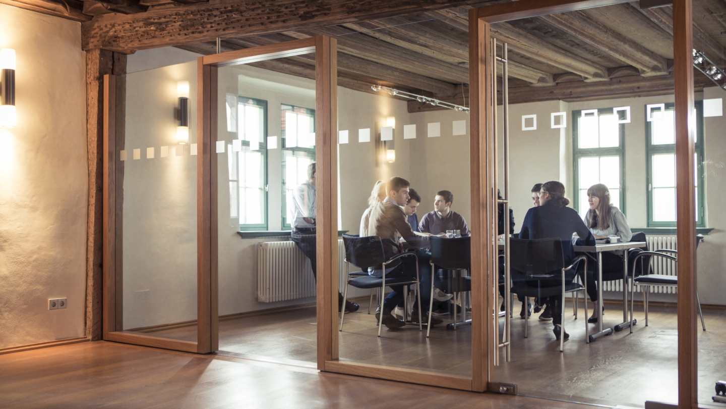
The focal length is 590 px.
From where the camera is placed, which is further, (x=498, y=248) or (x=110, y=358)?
(x=110, y=358)

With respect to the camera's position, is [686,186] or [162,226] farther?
[162,226]

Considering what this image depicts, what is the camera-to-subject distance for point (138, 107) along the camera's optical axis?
210 inches

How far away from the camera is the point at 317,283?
4.27 m

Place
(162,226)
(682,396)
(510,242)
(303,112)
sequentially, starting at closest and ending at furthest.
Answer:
(682,396)
(510,242)
(303,112)
(162,226)

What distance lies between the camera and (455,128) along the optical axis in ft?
12.3

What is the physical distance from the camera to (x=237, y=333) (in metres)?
4.77

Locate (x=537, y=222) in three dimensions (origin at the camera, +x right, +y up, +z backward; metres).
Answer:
(1.03, -0.11, -3.51)

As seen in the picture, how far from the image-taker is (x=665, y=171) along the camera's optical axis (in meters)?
3.19

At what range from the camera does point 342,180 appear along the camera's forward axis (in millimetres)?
4211

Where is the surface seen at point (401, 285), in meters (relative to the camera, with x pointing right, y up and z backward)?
(0.25, -0.53, -3.95)

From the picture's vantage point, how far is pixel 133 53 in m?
5.64

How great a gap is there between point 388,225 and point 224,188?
1488 millimetres

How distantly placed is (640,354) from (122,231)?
14.3 feet

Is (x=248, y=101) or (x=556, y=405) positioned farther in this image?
(x=248, y=101)

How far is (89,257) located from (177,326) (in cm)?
118

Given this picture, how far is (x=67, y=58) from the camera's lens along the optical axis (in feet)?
17.7

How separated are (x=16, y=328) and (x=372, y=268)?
315 centimetres

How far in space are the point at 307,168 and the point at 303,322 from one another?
44.8 inches

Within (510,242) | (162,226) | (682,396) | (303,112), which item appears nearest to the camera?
(682,396)

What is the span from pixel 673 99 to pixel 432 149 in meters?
1.39

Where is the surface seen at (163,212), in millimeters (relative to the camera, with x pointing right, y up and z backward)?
(-1731, -72, -5141)

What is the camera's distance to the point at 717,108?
315 cm
